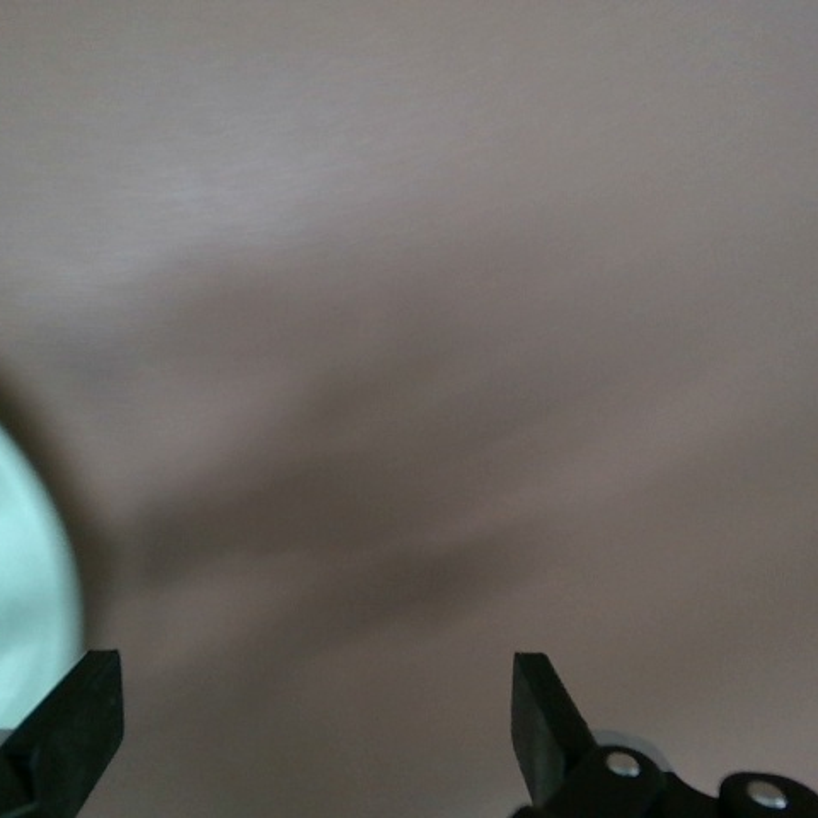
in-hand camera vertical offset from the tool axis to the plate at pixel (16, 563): 1.0 centimetres up.
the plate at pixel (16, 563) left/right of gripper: Left.
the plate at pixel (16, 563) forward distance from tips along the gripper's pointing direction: 5.0 centimetres.
